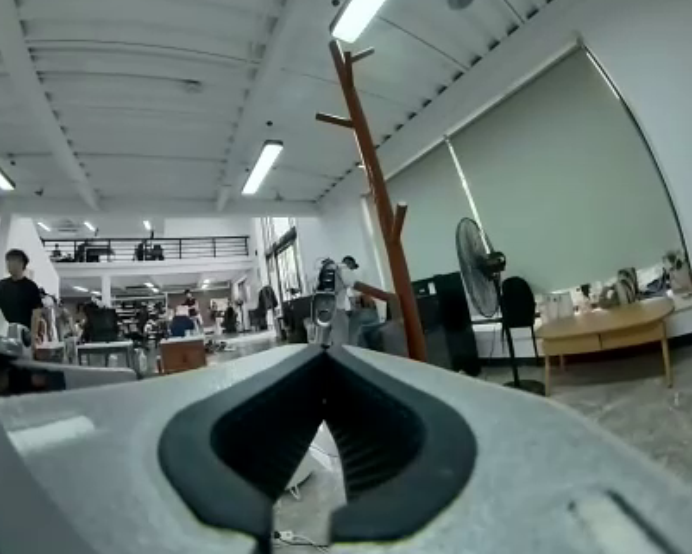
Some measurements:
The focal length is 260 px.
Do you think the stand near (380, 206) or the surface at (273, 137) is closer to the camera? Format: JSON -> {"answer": "stand near (380, 206)"}
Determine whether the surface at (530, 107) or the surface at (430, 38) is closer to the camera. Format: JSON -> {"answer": "surface at (430, 38)"}
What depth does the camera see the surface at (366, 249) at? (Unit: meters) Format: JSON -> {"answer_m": 4.02}
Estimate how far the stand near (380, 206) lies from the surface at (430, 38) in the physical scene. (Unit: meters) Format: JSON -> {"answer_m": 2.21}
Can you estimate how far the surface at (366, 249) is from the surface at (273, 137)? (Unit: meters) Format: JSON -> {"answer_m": 2.16}
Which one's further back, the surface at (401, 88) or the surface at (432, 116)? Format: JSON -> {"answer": "surface at (432, 116)"}
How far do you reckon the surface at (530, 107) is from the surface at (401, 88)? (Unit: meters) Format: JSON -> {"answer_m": 1.32}
